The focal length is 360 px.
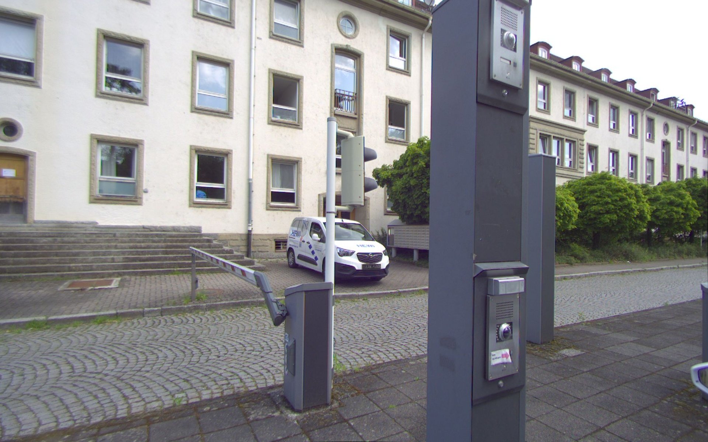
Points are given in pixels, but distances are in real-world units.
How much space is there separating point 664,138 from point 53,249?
44.1m

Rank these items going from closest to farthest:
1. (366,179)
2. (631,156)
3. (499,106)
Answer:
(499,106)
(366,179)
(631,156)

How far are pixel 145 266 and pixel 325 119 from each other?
938 cm

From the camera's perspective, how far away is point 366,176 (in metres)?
3.26

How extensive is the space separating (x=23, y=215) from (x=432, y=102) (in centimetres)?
1493

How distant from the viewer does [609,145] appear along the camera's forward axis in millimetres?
28631

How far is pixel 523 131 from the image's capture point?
133 centimetres

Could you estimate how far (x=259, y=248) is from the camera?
15035 millimetres

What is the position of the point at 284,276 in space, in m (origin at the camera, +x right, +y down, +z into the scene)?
(-2.11, 1.47, 10.59)

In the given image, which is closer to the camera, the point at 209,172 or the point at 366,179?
the point at 366,179

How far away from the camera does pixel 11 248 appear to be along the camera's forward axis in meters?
9.34

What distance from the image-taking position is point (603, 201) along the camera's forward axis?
18.0 m

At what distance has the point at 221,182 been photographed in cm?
1452

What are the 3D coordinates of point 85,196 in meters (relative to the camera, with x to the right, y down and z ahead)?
(-9.15, -0.88, 12.23)

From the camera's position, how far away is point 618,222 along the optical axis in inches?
729

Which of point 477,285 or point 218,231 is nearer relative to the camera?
point 477,285

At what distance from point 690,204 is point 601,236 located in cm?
755

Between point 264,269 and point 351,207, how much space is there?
8820 mm

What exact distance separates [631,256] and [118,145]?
2560cm

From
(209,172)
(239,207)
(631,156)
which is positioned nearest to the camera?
(239,207)

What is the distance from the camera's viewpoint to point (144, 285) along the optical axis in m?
8.60

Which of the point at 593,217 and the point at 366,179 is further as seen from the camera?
the point at 593,217

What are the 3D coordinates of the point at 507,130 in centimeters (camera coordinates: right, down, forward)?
(55, -33, 133)
